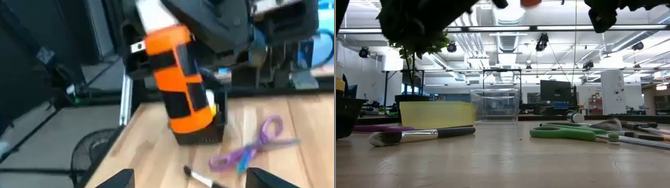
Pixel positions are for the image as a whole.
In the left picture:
1. Is the white cap @ (x=155, y=13) less than 9.1 cm from the gripper's fingertips?
A: Yes B: No
B
